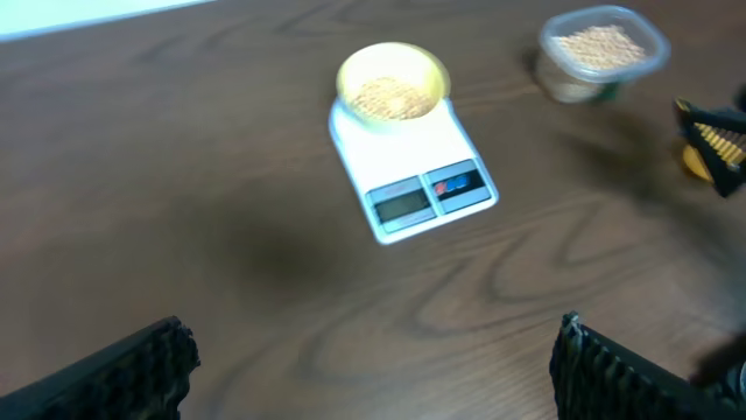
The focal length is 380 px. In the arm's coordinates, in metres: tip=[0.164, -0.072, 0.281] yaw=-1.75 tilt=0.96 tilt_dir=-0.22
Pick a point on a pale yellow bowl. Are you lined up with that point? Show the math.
Pale yellow bowl: pixel (400, 60)
Where the gripper would land if lowered straight down: (351, 396)
Offset right in the picture ~ 0.041 m
Offset up in the picture ~ 0.359 m
Picture right, in the arm's axes = (cos(yaw), sin(yaw)) = (cos(-1.75), sin(-1.75)) = (-0.178, -0.984)
Picture up, in the arm's axes = (-sin(yaw), cos(yaw)) = (0.984, -0.178)
Move = offset right * picture right + offset up * picture up = 0.041 * (-0.178, -0.984) + 0.359 * (0.984, -0.178) = (0.346, -0.104) m
New position = tip + move = (0.164, -0.072) + (0.346, -0.104) = (0.510, -0.176) m
Length of the move = sqrt(0.346**2 + (-0.104)**2) = 0.361 m
Lined up (within 0.02 m)? 0.361 >= 0.02, so no
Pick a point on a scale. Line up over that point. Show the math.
Scale: pixel (417, 175)
Where the gripper would land if lowered straight down: (351, 396)
Offset right in the picture ~ 0.066 m
Offset up in the picture ~ 0.231 m
Picture right, in the arm's axes = (cos(yaw), sin(yaw)) = (cos(-1.75), sin(-1.75)) = (-0.178, -0.984)
Picture up, in the arm's axes = (-sin(yaw), cos(yaw)) = (0.984, -0.178)
Move = offset right * picture right + offset up * picture up = 0.066 * (-0.178, -0.984) + 0.231 * (0.984, -0.178) = (0.216, -0.106) m
New position = tip + move = (0.164, -0.072) + (0.216, -0.106) = (0.380, -0.178) m
Length of the move = sqrt(0.216**2 + (-0.106)**2) = 0.241 m
Lined up before the move (within 0.02 m)? 0.241 >= 0.02, so no
